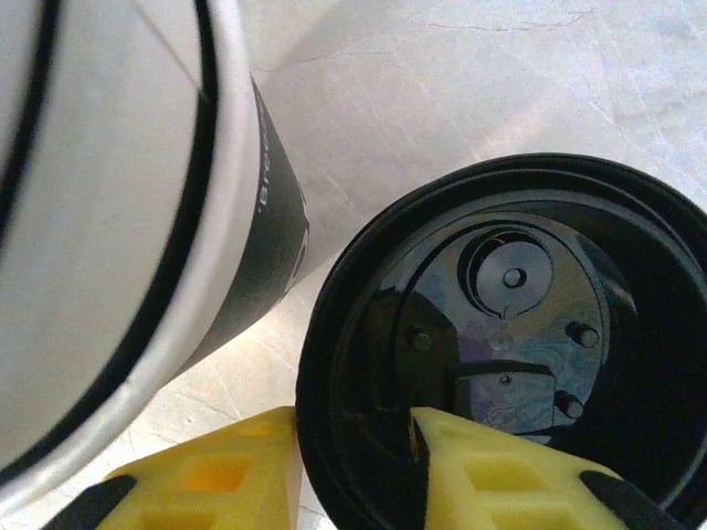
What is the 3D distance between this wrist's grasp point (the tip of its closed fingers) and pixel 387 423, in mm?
9

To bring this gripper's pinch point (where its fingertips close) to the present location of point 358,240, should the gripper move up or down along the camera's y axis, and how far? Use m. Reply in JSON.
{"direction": "up", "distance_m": 0.040}

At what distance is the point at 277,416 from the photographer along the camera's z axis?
84 millimetres

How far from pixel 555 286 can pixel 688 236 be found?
0.024 m

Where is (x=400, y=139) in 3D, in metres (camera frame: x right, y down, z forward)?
(0.018, -0.043, 0.148)

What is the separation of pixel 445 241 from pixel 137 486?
68 mm

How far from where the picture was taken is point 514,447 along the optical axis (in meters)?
0.070

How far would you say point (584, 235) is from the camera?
88 mm

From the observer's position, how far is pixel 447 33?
5.84 inches

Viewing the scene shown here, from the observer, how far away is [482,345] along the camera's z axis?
0.094m

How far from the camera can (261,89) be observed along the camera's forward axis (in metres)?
0.153

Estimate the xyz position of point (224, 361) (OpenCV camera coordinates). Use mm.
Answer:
(-43, 33, 151)

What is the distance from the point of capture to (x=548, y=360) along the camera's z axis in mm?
95

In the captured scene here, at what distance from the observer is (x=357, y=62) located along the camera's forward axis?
151 millimetres

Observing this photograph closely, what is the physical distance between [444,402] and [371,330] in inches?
0.93

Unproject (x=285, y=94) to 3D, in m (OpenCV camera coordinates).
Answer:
(-0.022, -0.061, 0.152)

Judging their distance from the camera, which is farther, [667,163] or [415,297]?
[667,163]

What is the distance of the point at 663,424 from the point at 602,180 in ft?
0.178

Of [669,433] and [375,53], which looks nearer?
[669,433]

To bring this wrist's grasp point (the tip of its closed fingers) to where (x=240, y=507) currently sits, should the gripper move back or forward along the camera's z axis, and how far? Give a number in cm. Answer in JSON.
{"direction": "back", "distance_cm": 3.6}

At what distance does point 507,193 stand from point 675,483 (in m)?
0.068

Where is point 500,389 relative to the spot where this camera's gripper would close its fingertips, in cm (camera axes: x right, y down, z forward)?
(3.2, -0.8, 0.1)

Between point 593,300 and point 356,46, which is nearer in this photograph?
point 593,300

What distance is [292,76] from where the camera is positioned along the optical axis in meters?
0.152
